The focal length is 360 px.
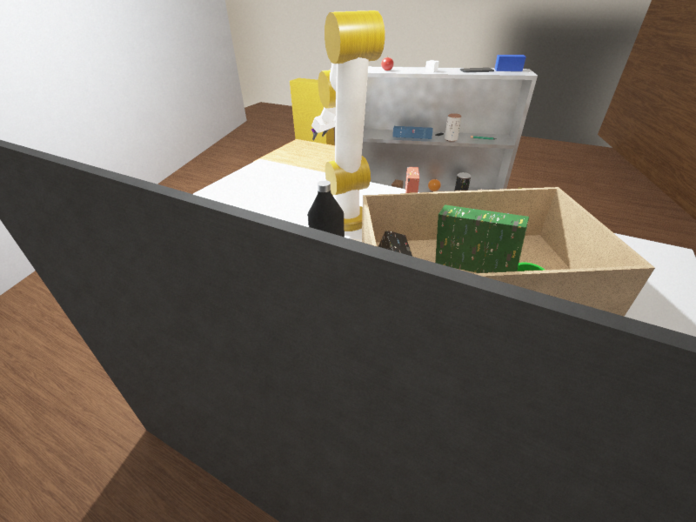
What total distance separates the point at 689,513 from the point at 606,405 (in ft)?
0.53

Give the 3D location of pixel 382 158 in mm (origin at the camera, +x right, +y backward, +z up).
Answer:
(202, -2102, 602)

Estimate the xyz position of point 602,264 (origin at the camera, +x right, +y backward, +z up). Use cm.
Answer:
(65.0, -91.1, -1.0)

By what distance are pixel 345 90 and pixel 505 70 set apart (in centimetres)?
111.9

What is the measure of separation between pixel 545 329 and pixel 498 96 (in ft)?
5.94

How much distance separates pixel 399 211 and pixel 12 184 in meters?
0.94

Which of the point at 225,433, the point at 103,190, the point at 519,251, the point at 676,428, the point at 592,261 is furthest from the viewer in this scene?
the point at 225,433

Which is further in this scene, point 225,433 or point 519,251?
point 225,433

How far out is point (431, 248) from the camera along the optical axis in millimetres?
1131

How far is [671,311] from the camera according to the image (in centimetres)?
90.0

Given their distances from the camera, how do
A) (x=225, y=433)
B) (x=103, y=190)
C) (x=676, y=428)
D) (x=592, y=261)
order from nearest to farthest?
(x=676, y=428) < (x=103, y=190) < (x=592, y=261) < (x=225, y=433)

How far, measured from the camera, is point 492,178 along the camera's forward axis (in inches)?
80.81

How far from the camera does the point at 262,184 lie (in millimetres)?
1539

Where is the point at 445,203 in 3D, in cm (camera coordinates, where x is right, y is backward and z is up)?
(29.9, -109.1, 17.7)

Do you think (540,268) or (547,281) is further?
(540,268)

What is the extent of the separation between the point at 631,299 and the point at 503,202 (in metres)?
0.42

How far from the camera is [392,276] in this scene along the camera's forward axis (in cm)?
39.0

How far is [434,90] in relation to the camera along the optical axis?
6.019 ft

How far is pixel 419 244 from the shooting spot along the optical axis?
114.7 cm

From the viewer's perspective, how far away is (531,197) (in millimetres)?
1097

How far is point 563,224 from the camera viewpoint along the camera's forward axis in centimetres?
105.9

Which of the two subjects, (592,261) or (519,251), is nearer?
(519,251)

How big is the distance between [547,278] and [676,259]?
63.0cm
